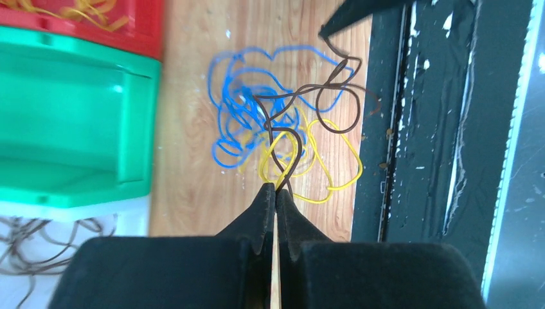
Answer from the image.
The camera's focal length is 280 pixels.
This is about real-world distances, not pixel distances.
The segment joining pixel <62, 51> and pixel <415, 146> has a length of 31.6 centimeters.
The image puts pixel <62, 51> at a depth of 18.9 centimeters.
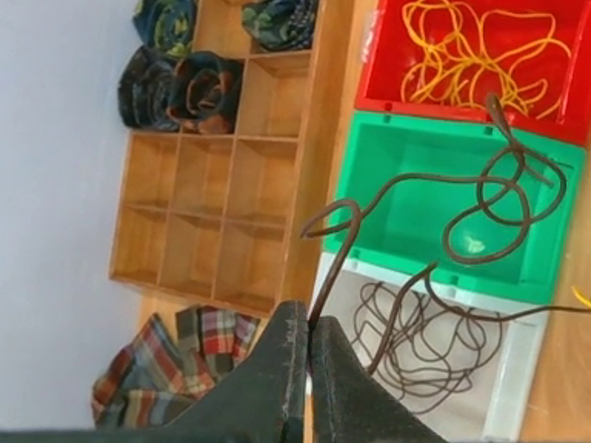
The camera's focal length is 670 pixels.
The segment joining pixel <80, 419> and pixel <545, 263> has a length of 56.1 centimeters.
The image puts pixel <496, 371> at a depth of 53.6 centimeters.
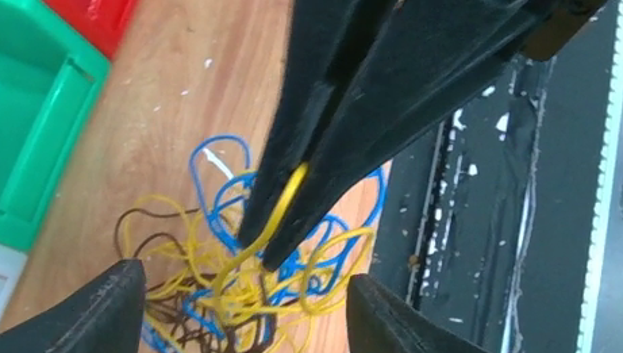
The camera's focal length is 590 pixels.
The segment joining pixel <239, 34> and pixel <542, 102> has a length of 22.6 centimeters.
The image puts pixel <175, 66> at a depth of 38.0 centimeters.
